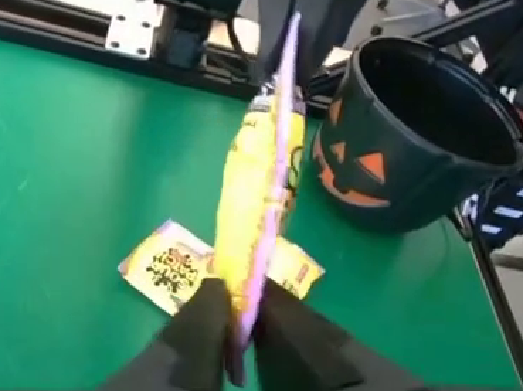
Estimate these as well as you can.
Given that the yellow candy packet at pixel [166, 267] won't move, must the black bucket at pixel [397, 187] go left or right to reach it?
left
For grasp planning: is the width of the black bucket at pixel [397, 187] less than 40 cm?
yes
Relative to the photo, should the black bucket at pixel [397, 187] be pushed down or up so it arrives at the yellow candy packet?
down
